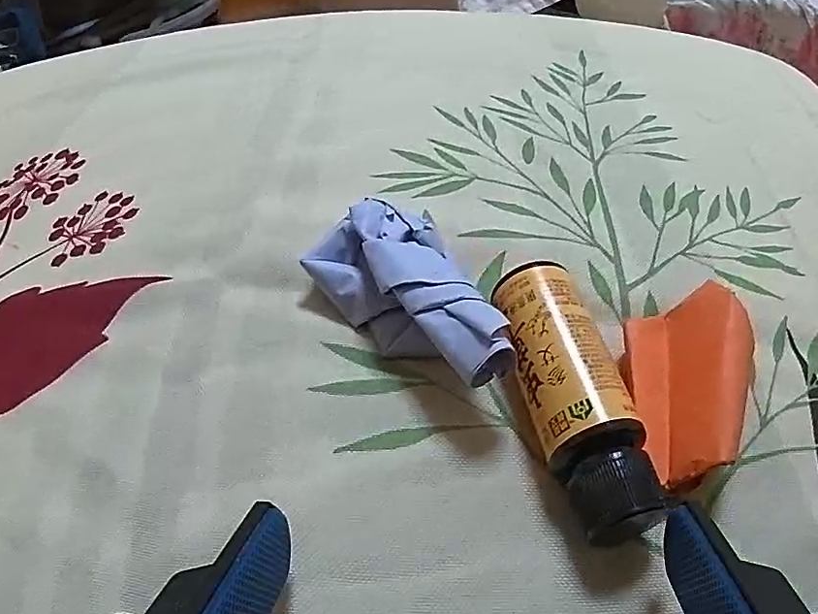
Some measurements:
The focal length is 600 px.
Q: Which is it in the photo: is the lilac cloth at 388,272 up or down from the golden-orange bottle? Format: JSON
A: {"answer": "up"}
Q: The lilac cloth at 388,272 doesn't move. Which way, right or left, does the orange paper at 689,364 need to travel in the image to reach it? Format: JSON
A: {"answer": "left"}
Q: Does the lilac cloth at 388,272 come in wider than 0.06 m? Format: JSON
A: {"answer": false}
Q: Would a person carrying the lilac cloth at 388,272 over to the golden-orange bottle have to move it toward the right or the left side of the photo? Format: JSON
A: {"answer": "right"}
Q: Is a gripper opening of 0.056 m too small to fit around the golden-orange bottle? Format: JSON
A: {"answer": false}
